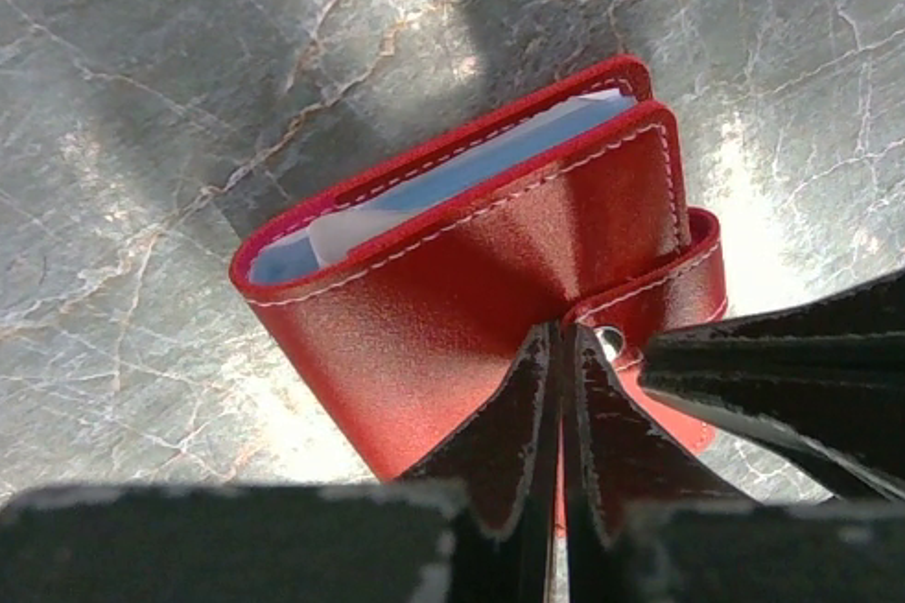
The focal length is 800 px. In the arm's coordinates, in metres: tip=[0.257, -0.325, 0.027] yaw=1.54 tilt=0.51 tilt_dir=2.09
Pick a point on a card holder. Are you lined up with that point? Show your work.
Card holder: pixel (574, 242)
Going straight down, the gripper lands at: (522, 286)
Gap right in the picture ≈ 0.003 m
Gap up in the picture ≈ 0.021 m
Picture right, in the arm's axes = (cos(yaw), sin(yaw)) = (cos(1.54), sin(1.54)) = (0.031, 1.000)
Picture up, in the arm's axes = (-sin(yaw), cos(yaw)) = (-1.000, 0.031)
Move = gap right × picture right + gap up × picture up = 0.003 × (0.031, 1.000) + 0.021 × (-1.000, 0.031) = (-0.021, 0.004) m
Goal = tip + move = (0.257, -0.325) + (-0.021, 0.004) = (0.236, -0.321) m
Distance to move = √((-0.021)² + 0.004²) = 0.021 m
Lined up (within 0.02 m)? 0.021 ≥ 0.02, so no
